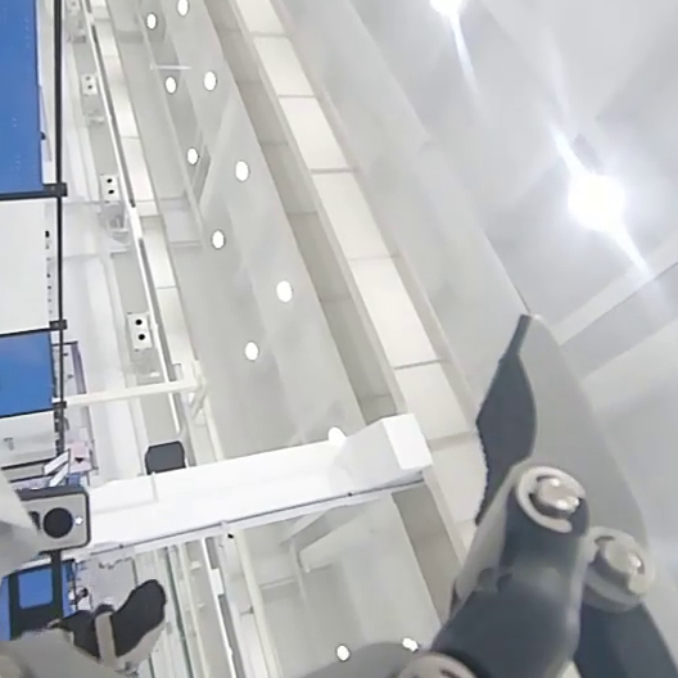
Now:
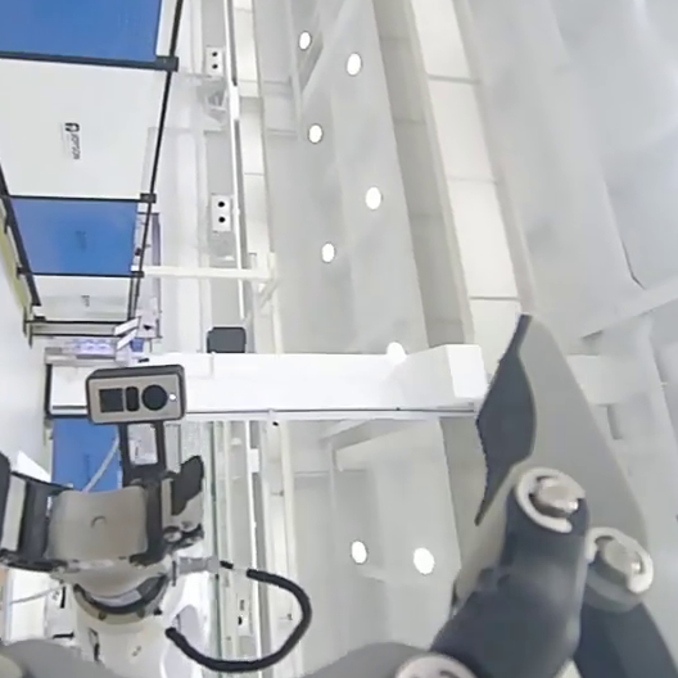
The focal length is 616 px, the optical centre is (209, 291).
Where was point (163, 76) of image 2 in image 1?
[54, 203]
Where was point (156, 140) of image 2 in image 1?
[56, 267]
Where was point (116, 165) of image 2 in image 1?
[19, 297]
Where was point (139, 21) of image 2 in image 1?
[22, 154]
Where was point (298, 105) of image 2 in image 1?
[197, 217]
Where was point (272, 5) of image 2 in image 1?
[157, 130]
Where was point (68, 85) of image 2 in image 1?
out of view
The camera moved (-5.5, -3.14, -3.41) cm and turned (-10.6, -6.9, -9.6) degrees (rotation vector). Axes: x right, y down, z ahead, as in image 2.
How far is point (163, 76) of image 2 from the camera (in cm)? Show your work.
In image 1: (54, 203)
Lens distortion: small
With the camera's turn undone = (54, 203) rotated by (10.6, 6.9, 9.6) degrees = (152, 66)
Disparity in x = 152 − 163 = -11 px
Pixels from centre = 152 − 209 = -57 px
Depth = (focal length × move right − pixels from centre × move ahead) ÷ disparity = (616 × (-5.5) − (-57) × (-3.41)) ÷ (-11) = (-3388 − 194.37) ÷ (-11) = -3582.37 ÷ (-11) = 325.7 cm
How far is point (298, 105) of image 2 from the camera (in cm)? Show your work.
In image 1: (197, 217)
Lens distortion: small
With the camera's turn undone = (197, 217) rotated by (10.6, 6.9, 9.6) degrees = (295, 102)
Disparity in x = 295 − 298 = -3 px, too small to triangulate
Depth ≈ 742.0 cm
